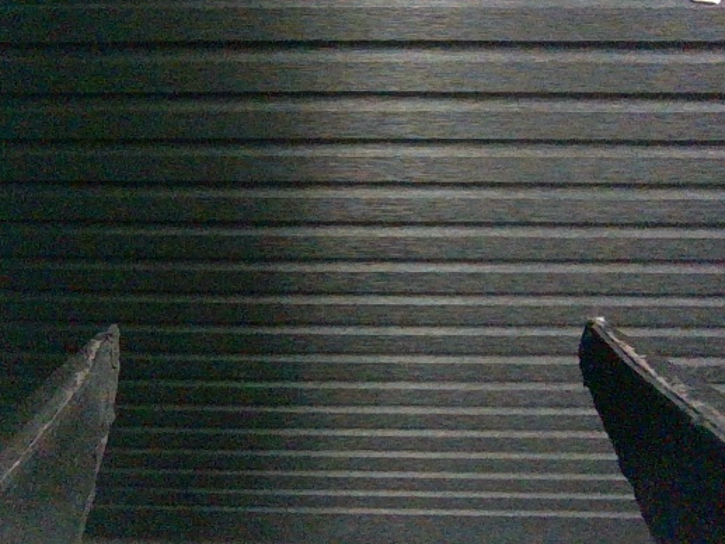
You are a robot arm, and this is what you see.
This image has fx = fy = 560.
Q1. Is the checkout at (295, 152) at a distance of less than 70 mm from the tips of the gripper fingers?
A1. No.

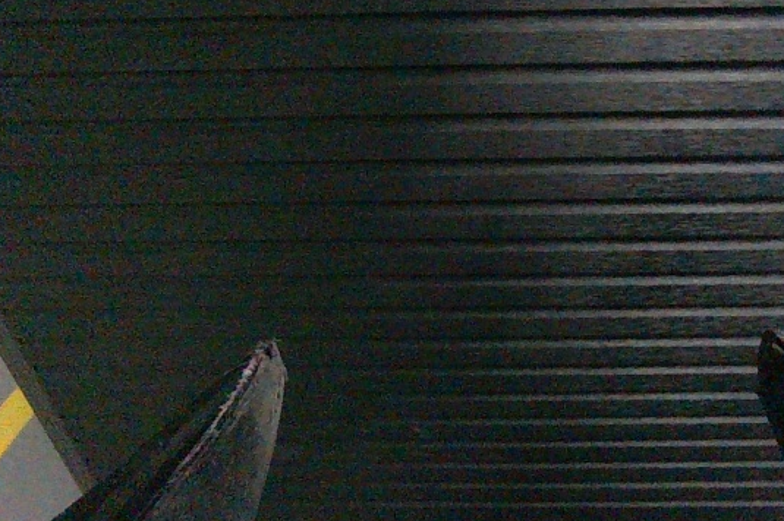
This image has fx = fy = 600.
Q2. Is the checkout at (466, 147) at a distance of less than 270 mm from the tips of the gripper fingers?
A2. Yes.

